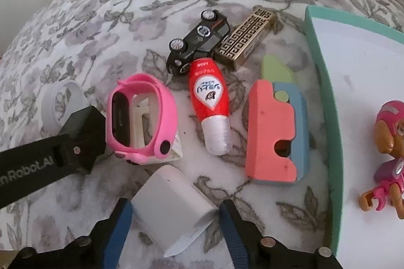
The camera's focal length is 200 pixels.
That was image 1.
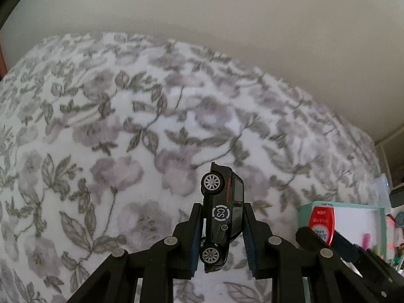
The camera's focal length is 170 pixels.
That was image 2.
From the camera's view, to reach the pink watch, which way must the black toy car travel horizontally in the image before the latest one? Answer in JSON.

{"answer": "left"}

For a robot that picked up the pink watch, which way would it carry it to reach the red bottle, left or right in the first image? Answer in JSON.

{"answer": "right"}

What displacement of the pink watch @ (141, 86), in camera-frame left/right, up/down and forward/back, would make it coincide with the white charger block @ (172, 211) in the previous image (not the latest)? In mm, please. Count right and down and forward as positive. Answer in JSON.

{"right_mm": 21, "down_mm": 75, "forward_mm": -26}

